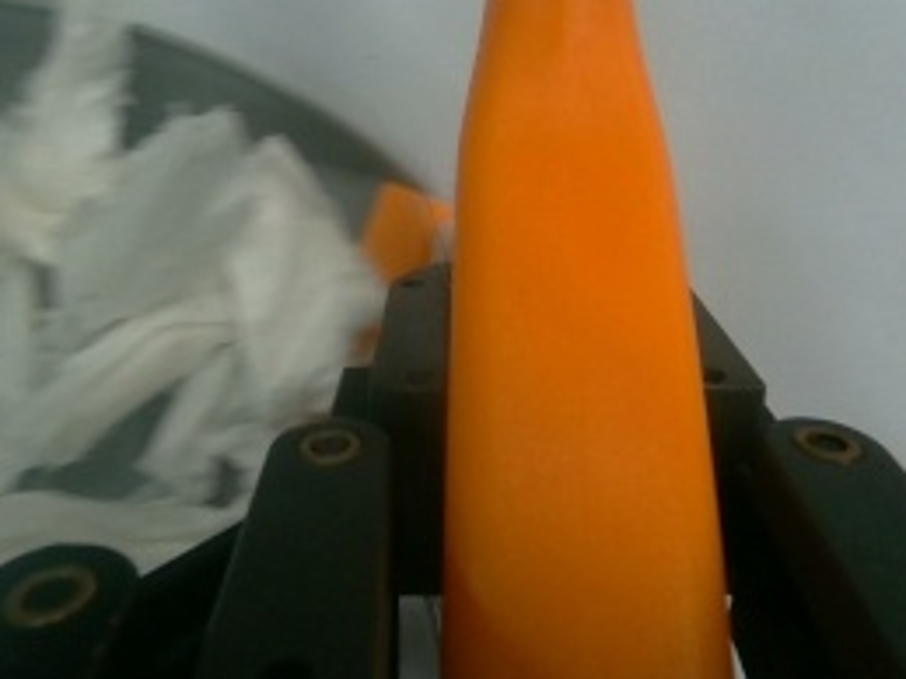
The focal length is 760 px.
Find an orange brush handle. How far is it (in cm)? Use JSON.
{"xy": [585, 621], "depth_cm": 6.4}
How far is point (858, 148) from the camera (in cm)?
15.7
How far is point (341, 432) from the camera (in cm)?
7.6
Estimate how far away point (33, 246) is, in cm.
13.5
